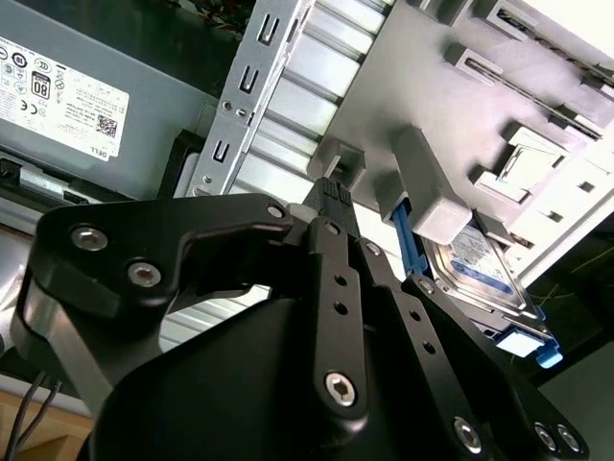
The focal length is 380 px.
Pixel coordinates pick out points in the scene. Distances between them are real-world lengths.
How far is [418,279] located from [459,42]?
0.256 metres

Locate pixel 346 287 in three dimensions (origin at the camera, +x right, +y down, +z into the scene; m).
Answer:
(0.010, 0.014, 0.093)

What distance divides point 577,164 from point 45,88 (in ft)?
1.392

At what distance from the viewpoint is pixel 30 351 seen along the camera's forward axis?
8.0cm

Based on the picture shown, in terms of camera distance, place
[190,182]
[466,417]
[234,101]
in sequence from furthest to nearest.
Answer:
[190,182] → [234,101] → [466,417]

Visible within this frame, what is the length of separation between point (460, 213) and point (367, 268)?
5.44 inches

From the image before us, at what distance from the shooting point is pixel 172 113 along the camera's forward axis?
0.628 feet

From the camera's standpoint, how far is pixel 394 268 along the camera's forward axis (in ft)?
1.441

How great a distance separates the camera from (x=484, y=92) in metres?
0.320

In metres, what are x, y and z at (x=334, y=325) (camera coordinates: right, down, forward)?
(0.006, 0.020, 0.078)

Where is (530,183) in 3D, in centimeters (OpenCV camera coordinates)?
(20.8, -4.2, 34.9)

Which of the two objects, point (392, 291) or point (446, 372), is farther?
point (392, 291)

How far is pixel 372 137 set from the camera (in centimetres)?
35.0

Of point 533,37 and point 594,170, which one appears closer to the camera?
point 533,37

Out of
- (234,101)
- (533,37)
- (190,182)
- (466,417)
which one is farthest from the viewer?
(533,37)

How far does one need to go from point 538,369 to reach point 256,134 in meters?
1.887

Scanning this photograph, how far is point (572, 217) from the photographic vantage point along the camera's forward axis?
389mm

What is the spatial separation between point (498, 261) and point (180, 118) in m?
0.277

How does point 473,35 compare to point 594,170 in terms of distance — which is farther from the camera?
point 594,170

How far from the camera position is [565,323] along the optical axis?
151.4 cm

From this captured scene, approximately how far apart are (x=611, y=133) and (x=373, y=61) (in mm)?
228

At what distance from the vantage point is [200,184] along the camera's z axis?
19.7 centimetres

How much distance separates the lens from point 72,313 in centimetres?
6.9
